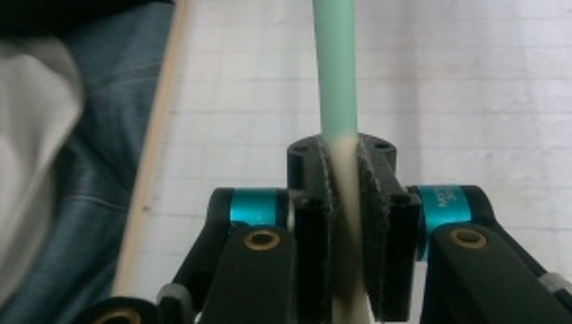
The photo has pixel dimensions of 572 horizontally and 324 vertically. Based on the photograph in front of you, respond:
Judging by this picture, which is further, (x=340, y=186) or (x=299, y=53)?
(x=299, y=53)

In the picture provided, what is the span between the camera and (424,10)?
239 mm

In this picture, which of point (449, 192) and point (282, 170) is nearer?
point (449, 192)

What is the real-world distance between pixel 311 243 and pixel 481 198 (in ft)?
0.109

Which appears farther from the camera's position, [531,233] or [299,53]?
[299,53]

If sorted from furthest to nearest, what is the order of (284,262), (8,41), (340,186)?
(8,41)
(340,186)
(284,262)

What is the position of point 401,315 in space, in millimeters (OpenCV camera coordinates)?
(22, 30, 82)

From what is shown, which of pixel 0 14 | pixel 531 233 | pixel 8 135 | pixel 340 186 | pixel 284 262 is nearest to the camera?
pixel 284 262

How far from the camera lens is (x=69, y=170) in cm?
30.5

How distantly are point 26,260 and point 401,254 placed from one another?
0.281 metres

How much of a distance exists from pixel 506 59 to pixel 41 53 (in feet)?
1.110

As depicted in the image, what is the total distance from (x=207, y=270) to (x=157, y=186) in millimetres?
160

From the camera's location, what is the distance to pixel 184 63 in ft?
0.823

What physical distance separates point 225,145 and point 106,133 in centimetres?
15.4

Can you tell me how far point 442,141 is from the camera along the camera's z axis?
207 millimetres

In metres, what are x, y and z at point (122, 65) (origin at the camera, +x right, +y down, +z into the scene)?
(-0.130, -0.077, 0.338)

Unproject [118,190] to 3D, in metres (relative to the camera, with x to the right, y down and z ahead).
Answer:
(-0.126, 0.021, 0.323)

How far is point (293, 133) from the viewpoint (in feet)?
0.726

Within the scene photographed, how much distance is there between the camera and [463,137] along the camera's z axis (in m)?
0.206

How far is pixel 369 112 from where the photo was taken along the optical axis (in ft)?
0.718

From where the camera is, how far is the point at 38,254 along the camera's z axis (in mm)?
282

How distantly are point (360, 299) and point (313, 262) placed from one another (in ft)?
0.062

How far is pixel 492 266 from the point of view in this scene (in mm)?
62
